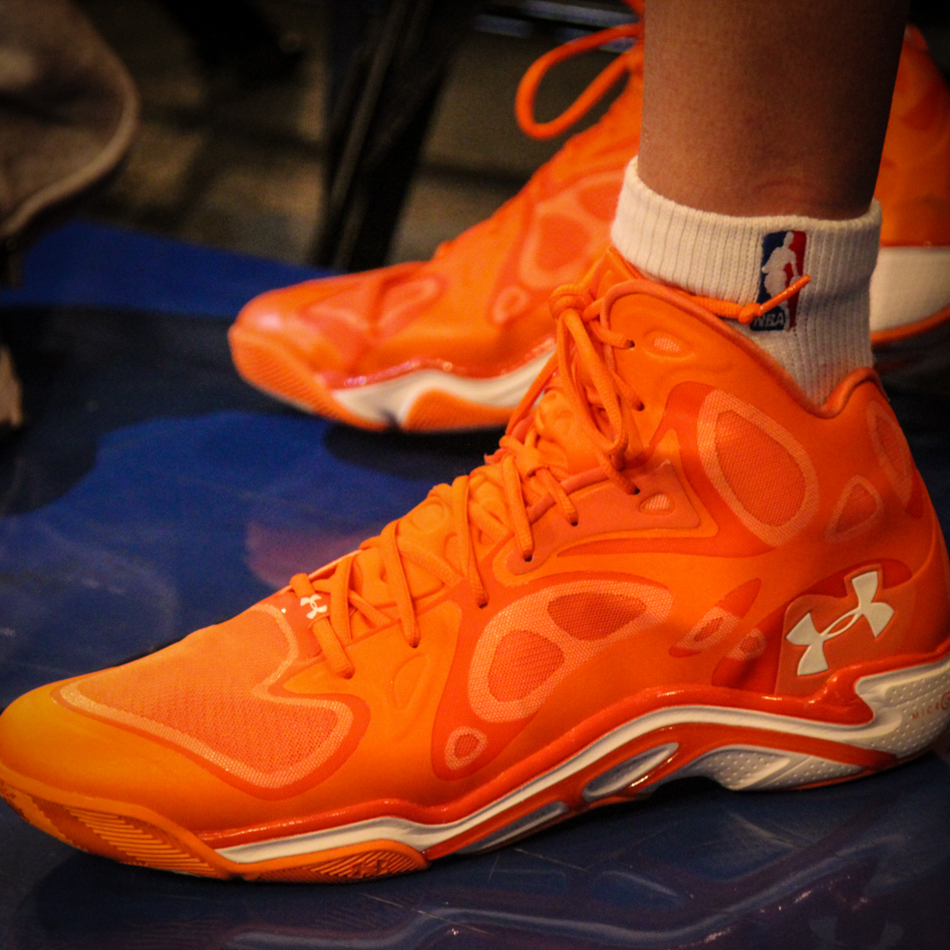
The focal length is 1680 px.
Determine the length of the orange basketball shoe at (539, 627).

About 30.9 centimeters

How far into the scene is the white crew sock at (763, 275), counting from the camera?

About 52.7 centimeters

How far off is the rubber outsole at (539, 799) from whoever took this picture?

About 55.2 centimeters

